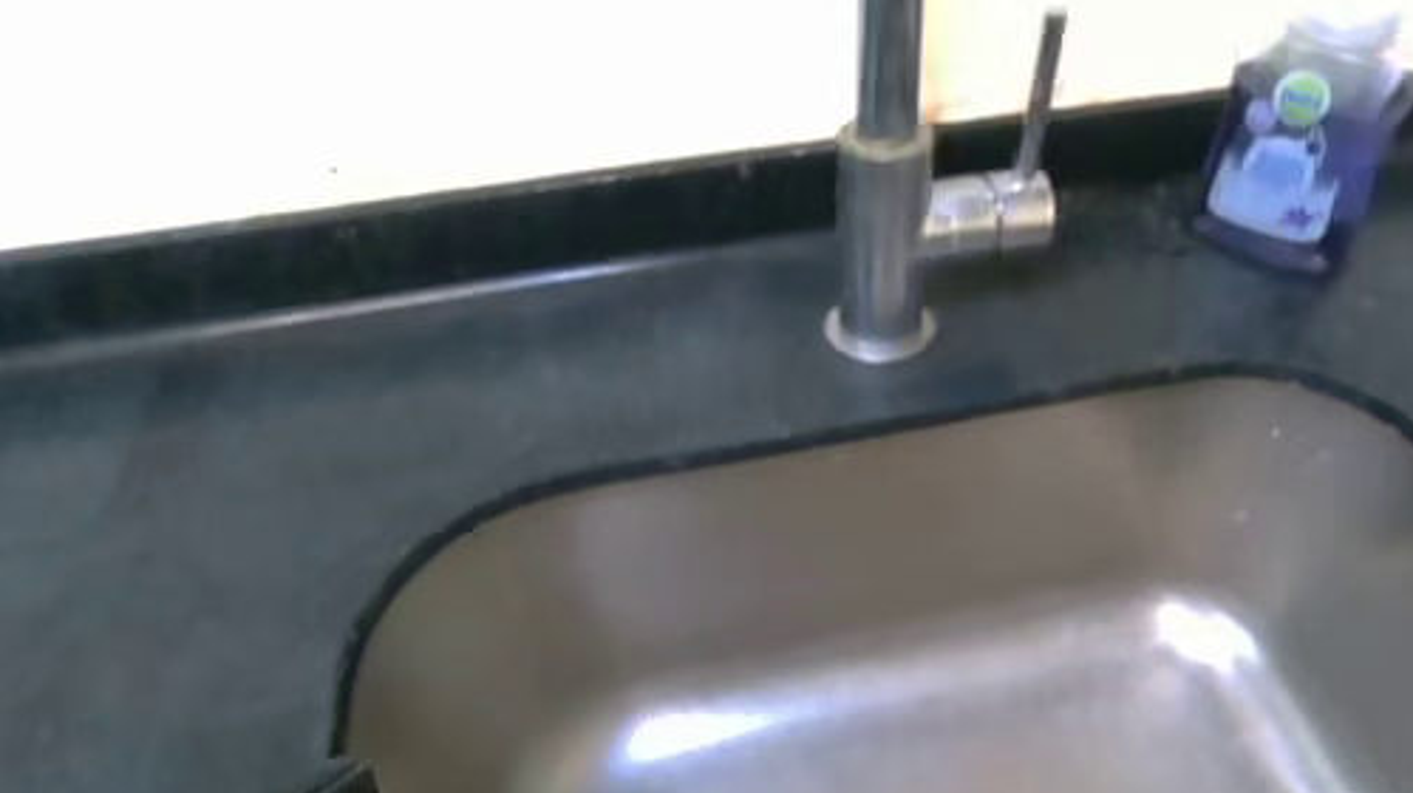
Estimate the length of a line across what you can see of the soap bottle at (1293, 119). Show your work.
True span ≈ 7.3 cm
Endpoints: (1229, 89), (1380, 161)
Span in pixels = √((1380 - 1229)² + (161 - 89)²) = 167 px
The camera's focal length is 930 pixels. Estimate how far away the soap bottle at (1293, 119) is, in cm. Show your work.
Distance from the camera = focal length · true span / span in pixels = 930 · 7.3 / 167 = 40.7 cm
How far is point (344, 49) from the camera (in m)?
0.36
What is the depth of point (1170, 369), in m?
0.40
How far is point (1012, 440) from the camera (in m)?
0.39
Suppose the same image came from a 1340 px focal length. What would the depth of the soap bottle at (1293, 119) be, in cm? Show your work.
Distance from the camera = focal length · true span / span in pixels = 1340 · 7.3 / 167 = 58.6 cm
